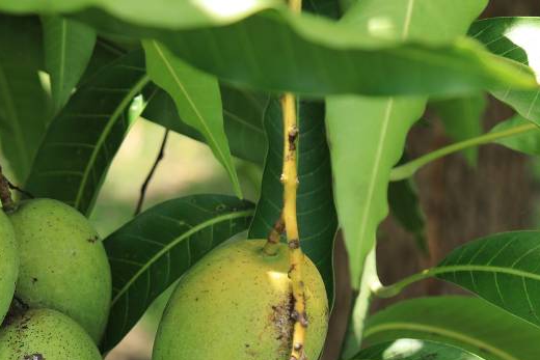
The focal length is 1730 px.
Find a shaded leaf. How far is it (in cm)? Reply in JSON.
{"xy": [163, 252], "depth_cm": 85.1}
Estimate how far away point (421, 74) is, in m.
0.58
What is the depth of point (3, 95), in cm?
102.2
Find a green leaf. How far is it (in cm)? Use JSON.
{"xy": [498, 340], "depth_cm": 88.6}
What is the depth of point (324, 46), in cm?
58.7
